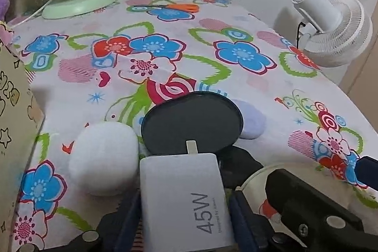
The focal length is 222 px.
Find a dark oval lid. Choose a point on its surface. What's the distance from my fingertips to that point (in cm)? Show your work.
Where the fingertips would meet: pixel (182, 195), depth: about 13.1 cm
Dark oval lid: pixel (191, 125), depth: about 15.3 cm
Ahead = object depth - fingertip depth = 15.3 - 13.1 = 2.2 cm
Right of the fingertips: about 0.6 cm
Down from the fingertips: about -4.3 cm
Distance = sqrt(ahead^2 + right^2 + down^2) = sqrt(2.2^2 + 0.6^2 + (-4.3)^2) = 4.9 cm
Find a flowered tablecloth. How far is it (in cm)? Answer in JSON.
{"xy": [180, 55], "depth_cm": 24.7}
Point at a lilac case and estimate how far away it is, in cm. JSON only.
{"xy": [252, 119], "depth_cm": 17.7}
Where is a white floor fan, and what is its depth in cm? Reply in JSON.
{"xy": [335, 28], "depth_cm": 49.6}
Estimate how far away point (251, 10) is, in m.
0.624
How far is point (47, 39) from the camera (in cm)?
27.2
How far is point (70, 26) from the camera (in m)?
0.304
